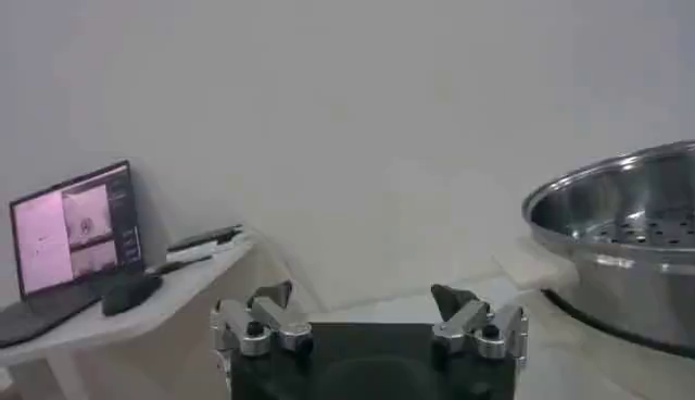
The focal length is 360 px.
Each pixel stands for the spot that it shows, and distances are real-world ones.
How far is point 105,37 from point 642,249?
975 millimetres

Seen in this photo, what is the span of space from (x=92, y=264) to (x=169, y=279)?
31.7 cm

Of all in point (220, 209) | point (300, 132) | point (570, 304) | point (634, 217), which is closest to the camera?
point (570, 304)

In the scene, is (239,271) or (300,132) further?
(239,271)

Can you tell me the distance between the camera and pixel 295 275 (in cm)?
80.3

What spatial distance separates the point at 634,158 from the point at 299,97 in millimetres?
549

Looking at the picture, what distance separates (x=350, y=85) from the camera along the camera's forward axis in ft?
2.27

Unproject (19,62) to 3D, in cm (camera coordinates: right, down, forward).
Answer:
(-75.8, -32.0, 83.0)

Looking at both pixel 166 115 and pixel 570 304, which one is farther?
pixel 166 115

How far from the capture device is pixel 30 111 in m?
0.85

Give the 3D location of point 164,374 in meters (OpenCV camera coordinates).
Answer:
(-0.476, 0.458, 0.937)

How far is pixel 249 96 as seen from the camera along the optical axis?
73.7 cm

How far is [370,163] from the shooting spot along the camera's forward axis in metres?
0.72

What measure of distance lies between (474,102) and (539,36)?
145 millimetres

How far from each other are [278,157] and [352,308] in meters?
0.36

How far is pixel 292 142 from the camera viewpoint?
741mm

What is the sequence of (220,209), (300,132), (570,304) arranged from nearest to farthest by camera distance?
(570,304)
(300,132)
(220,209)

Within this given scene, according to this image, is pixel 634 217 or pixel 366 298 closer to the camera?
pixel 634 217

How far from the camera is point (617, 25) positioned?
0.57 metres

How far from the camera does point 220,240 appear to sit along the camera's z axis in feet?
2.42

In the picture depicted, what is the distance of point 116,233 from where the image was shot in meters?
0.81

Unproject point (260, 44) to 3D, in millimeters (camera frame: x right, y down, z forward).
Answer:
(-169, -311, 710)

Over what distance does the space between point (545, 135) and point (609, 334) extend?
0.46 meters
